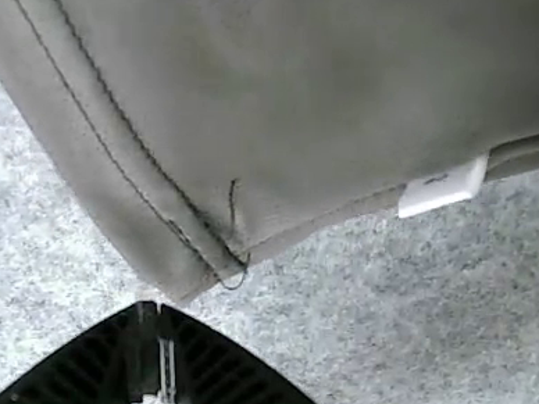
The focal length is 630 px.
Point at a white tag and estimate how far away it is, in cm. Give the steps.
Location: (441, 185)
Edges: (397, 206), (485, 173)
Span in pixels = √((485 - 397)² + (206 - 173)²) = 94 px
Actual span ≈ 2.0 cm
Distance = focal length × actual span / span in pixels = 630 × 2.0 / 94 = 13.4 cm
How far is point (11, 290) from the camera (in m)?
0.17
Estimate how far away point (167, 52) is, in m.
0.14
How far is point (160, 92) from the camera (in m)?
0.14
